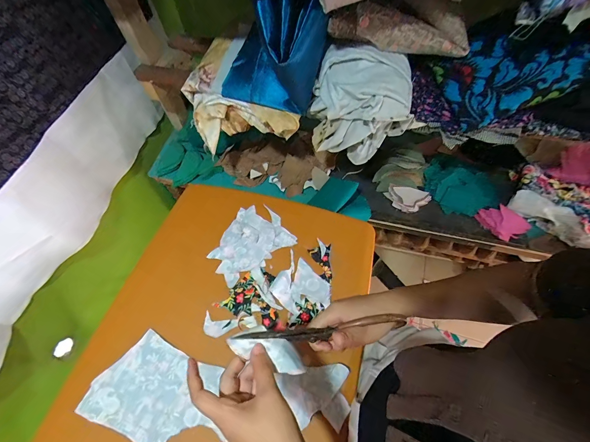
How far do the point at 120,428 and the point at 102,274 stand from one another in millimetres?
489

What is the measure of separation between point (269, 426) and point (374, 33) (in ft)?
1.936

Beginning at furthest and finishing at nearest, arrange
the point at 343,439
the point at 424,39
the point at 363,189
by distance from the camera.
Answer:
the point at 363,189
the point at 424,39
the point at 343,439

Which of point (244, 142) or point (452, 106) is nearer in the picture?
point (452, 106)

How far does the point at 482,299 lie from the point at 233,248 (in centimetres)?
45.0

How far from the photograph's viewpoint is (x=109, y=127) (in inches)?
29.49

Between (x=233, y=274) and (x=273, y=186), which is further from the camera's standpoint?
(x=273, y=186)

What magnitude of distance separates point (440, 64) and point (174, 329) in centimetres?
96.6

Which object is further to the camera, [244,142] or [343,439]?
[244,142]

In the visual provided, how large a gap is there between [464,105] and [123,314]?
992 mm

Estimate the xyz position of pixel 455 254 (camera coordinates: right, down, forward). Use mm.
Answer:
(528, 109, 939)

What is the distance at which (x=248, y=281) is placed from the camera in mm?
574

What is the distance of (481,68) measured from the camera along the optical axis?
50.6 centimetres

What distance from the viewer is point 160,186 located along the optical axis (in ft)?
3.105

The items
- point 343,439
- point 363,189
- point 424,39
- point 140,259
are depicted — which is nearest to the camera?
point 343,439

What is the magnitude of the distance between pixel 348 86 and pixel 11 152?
638 mm

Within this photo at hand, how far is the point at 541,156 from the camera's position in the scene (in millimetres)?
813

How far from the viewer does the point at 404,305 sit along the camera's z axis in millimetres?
335

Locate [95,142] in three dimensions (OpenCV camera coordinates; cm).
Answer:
(-50.0, -19.8, 71.4)

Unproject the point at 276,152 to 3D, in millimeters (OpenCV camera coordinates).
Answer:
(-56, -203, 845)

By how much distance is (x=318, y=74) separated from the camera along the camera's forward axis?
1.836ft

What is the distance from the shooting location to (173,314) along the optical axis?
2.928ft

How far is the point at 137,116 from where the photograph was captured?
2.759ft
